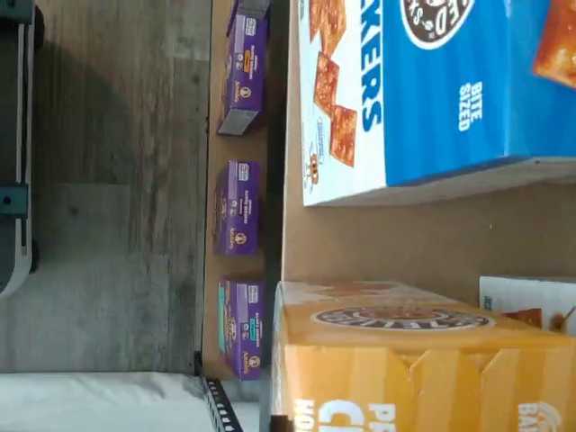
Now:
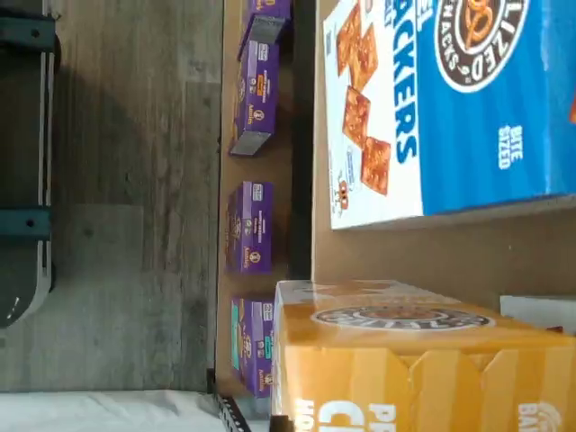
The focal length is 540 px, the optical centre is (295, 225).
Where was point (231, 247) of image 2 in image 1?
[218, 228]
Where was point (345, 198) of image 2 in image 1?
[315, 172]
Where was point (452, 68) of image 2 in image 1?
[416, 24]
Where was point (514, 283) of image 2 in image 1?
[494, 265]
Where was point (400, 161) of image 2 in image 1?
[366, 129]
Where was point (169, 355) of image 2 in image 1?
[156, 337]
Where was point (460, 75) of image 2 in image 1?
[424, 30]
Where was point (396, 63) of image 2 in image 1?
[363, 22]
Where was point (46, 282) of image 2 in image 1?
[26, 260]
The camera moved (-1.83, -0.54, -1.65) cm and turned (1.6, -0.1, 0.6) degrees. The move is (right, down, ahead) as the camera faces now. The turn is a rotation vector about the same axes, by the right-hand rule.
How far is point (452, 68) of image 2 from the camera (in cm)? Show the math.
In image 1: (416, 24)
Lens distortion: small
Without the rotation = (416, 24) rotated by (-1.6, 0.1, -0.6) degrees = (414, 40)
Disparity in x = 414 - 452 = -38 px
Pixels from centre = 414 - 295 = 119 px
Depth = (focal length × move right - pixels from centre × move ahead) / disparity = (540 × (-1.83) - 119 × (-1.65)) / (-38) = (-988.2 - (-196.35)) / (-38) = -791.85 / (-38) = 20.8 cm
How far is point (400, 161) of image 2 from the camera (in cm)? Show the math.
In image 1: (366, 129)
Lens distortion: small
Without the rotation = (366, 129) rotated by (-1.6, 0.1, -0.6) degrees = (366, 144)
Disparity in x = 366 - 400 = -34 px
Pixels from centre = 366 - 295 = 71 px
Depth = (focal length × move right - pixels from centre × move ahead) / disparity = (540 × (-1.83) - 71 × (-1.65)) / (-34) = (-988.2 - (-117.15)) / (-34) = -871.05 / (-34) = 25.6 cm
